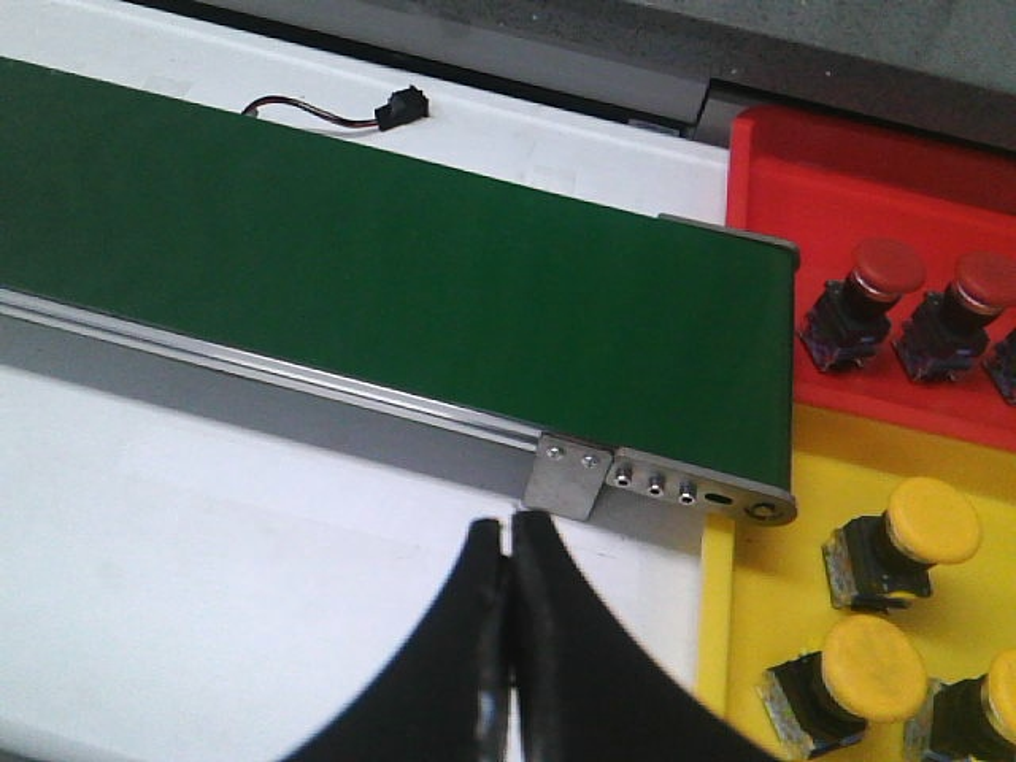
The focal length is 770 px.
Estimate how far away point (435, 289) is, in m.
0.384
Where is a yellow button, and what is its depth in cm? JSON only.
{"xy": [873, 670], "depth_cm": 29.0}
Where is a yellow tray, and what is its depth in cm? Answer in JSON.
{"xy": [767, 610], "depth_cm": 37.6}
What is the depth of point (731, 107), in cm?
55.5
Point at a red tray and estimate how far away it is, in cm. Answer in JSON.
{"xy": [816, 181], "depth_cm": 56.1}
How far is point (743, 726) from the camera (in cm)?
34.5
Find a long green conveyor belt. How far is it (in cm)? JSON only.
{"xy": [438, 294], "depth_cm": 38.2}
